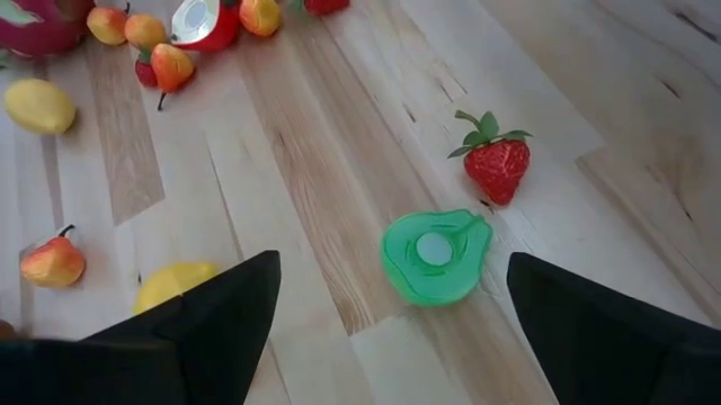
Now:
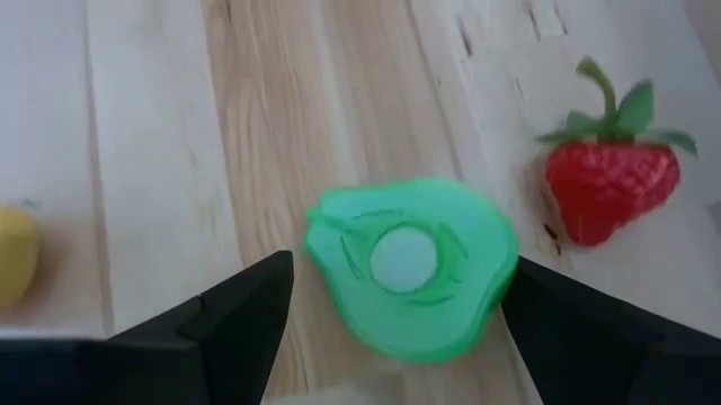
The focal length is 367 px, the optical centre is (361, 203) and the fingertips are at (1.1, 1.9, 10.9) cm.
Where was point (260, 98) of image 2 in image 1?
[309, 179]
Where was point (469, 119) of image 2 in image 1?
[422, 156]
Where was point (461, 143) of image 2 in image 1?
[422, 170]
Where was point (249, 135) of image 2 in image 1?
[308, 200]
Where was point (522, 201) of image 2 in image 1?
[465, 192]
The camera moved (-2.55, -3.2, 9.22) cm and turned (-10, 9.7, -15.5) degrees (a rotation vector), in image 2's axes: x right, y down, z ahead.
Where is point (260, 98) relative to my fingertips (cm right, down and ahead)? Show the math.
Same point in image 1: (309, 179)
Lens distortion: small
With the camera's turn undone = (309, 179) rotated by (10, -9.7, 15.5) degrees = (259, 89)
Disparity in y = 89 - 98 = -9 px, too small to triangulate
Estimated depth: about 13.1 cm
Right of the camera = (x - centre x) * depth / focal length = (260 - 361) * 13.1 / 367 = -3.6 cm
Down from the camera = (y - centre y) * depth / focal length = (98 - 203) * 13.1 / 367 = -3.7 cm
Offset = (right, down, depth) - fingertips = (-3.6, -3.7, 13.1) - (1.1, 1.9, 10.9) = (-4.7, -5.6, 2.2) cm
Between the fingers? no
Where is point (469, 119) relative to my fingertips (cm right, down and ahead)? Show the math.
Same point in image 1: (422, 156)
Lens distortion: small
With the camera's turn undone = (422, 156) rotated by (10, -9.7, 15.5) degrees = (380, 101)
Disparity in x = 380 - 469 = -89 px
Pixels from centre = 380 - 361 = 19 px
Depth = (focal length * move right - pixels from centre * move ahead) / disparity = (367 * (-2.55) - 19 * 9.22) / (-89) = (-935.85 - 175.18) / (-89) = -1111.03 / (-89) = 12.5 cm
Right of the camera = (x - centre x) * depth / focal length = (469 - 361) * 12.5 / 367 = 3.7 cm
Down from the camera = (y - centre y) * depth / focal length = (119 - 203) * 12.5 / 367 = -2.9 cm
Offset = (right, down, depth) - fingertips = (3.7, -2.9, 12.5) - (1.1, 1.9, 10.9) = (2.6, -4.8, 1.6) cm
Between the fingers? no
